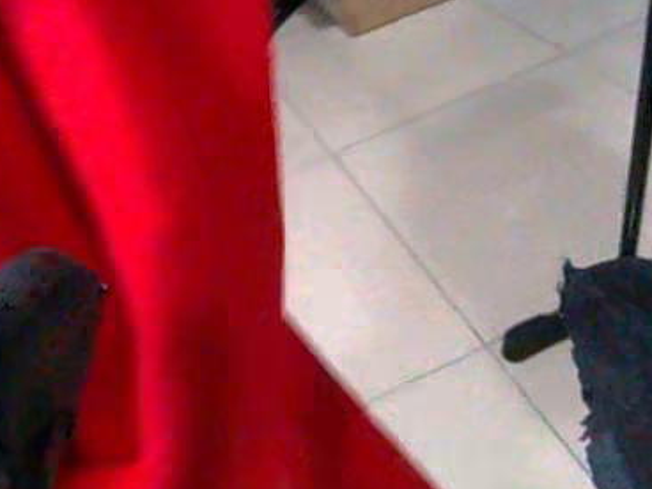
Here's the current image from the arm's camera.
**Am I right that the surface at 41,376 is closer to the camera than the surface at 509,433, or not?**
Yes.

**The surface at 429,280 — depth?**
1.026 m.

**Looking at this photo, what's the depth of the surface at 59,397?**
0.082 m.

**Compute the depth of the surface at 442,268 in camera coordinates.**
1.033 m.

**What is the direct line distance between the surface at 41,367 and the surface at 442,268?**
0.976 m.

